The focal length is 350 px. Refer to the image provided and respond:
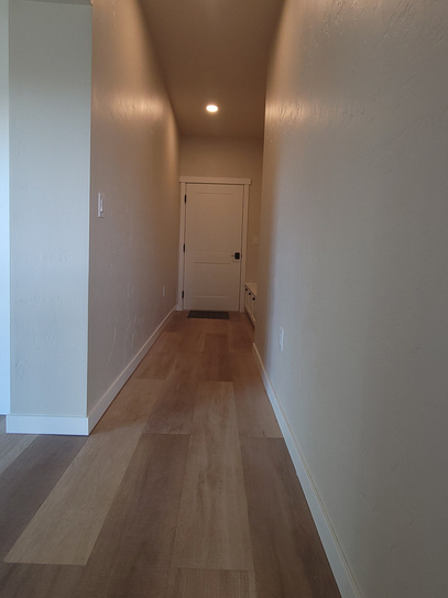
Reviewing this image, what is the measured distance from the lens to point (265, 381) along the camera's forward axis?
2.52m

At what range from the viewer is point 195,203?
17.9 feet

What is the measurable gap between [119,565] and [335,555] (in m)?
0.63

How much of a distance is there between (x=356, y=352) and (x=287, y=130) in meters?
1.59

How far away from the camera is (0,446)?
1687 mm

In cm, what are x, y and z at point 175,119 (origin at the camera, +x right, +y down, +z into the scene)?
(-68, -251, 462)

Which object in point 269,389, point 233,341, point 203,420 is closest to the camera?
point 203,420

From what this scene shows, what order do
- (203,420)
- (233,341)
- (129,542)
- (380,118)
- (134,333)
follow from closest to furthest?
(380,118) < (129,542) < (203,420) < (134,333) < (233,341)

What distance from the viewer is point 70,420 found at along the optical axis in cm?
180

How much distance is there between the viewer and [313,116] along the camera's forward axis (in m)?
1.48

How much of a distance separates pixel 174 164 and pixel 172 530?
4.40 metres

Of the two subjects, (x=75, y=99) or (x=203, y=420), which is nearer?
(x=75, y=99)

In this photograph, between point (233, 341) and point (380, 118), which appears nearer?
point (380, 118)

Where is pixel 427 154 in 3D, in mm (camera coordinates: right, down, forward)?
(388, -278, 651)

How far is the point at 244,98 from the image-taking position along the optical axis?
3.92 meters

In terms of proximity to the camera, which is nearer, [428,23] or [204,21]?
[428,23]

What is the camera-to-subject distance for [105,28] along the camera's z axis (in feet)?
5.65

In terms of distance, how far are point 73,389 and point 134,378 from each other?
0.85 m

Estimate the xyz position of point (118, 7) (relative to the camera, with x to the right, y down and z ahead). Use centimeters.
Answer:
(-63, -174, 192)

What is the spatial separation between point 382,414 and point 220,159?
206 inches

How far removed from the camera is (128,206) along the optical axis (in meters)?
2.38

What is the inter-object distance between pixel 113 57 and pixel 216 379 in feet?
7.26

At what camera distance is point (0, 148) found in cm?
178
